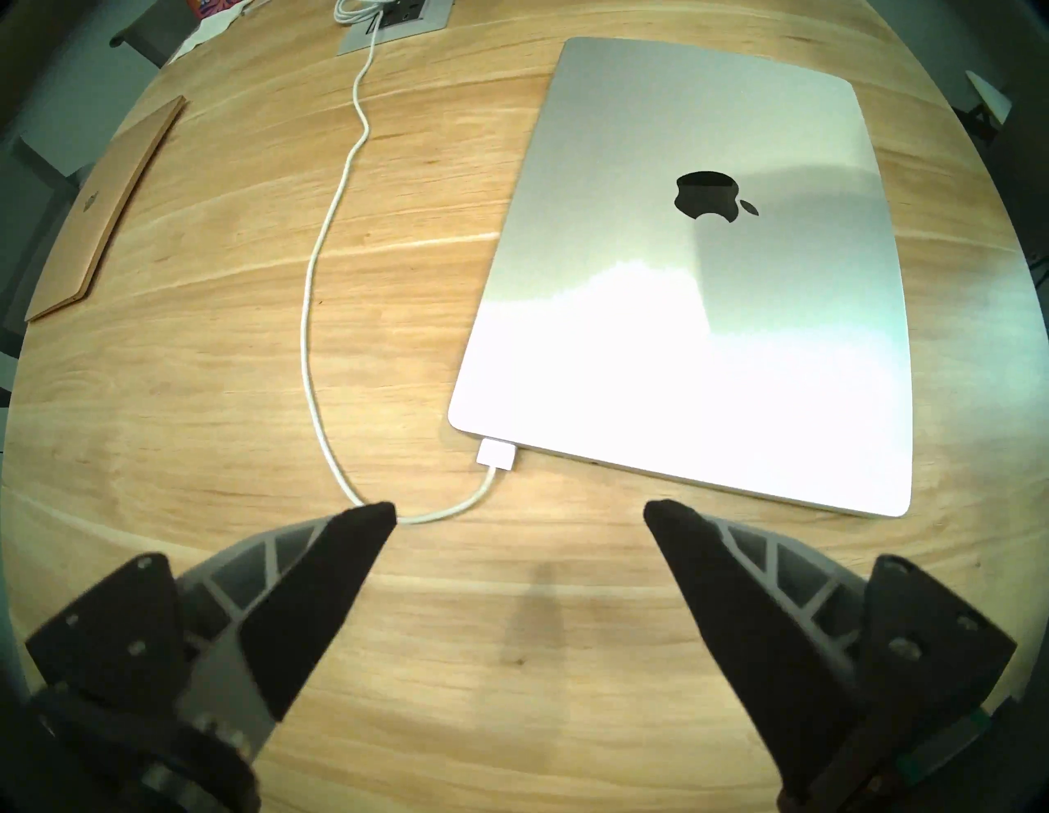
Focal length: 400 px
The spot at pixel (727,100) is 2 cm above the table.
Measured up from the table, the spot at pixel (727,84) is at 2 cm.
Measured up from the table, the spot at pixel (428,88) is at 0 cm.
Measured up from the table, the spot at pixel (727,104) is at 2 cm.
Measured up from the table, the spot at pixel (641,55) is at 2 cm.
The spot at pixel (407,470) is 0 cm above the table.
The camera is 20 cm above the table.
